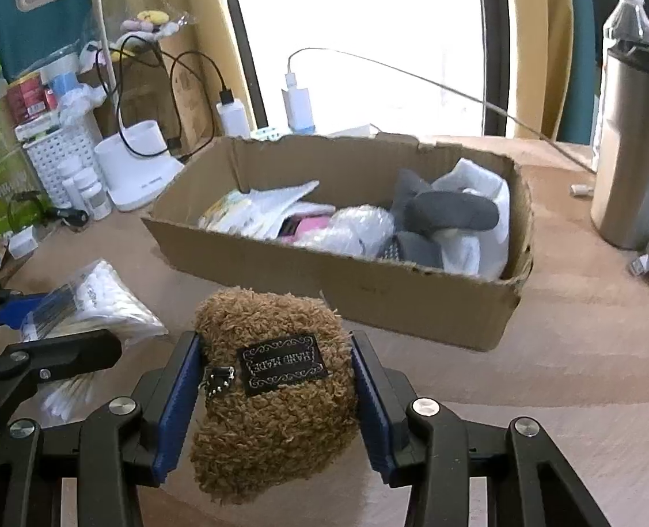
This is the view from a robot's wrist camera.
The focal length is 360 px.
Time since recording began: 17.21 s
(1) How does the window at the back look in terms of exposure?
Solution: It is overexposed and looks almost pure white.
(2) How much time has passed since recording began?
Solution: 17.21 s
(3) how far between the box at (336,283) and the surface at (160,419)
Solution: The surface at (160,419) lies at a distance from the box at (336,283) of about 13.8 centimeters.
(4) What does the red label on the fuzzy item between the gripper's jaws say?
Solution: The label is black rather than red, and it reads "HAND MADE", appearing upside down.
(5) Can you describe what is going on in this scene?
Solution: A black gripper with blue pads holds a fuzzy brown item with a black label above a wooden-looking table. Behind it is an open cardboard box containing plastic-wrapped and grey items. Cables, small bottles, a bag of cotton swabs and a metallic bottle are around the table, with a bright window behind.
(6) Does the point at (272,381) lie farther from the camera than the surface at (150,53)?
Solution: No
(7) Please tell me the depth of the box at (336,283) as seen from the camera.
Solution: Along the camera's viewing axis, the box at (336,283) is 19.9 centimeters out.
